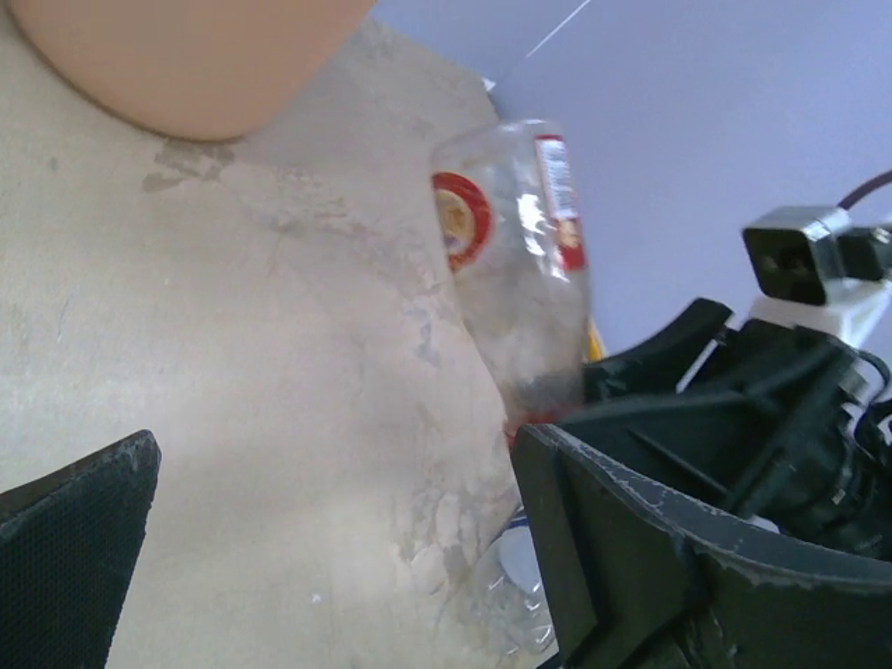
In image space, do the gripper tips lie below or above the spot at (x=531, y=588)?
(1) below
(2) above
2
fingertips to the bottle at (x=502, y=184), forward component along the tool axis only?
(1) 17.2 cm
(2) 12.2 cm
2
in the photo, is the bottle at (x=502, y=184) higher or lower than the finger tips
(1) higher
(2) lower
1
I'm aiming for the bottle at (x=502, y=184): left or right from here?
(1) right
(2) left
1
